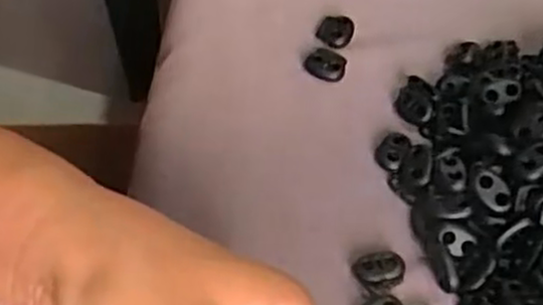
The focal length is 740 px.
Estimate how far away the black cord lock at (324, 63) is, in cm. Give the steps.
Edges: (302, 62), (347, 62)
Actual size ≈ 2.4 cm
Size in pixels = 347 - 302 = 45 px
Distance = focal length · actual size / size in pixels = 740 · 2.4 / 45 = 39.5 cm
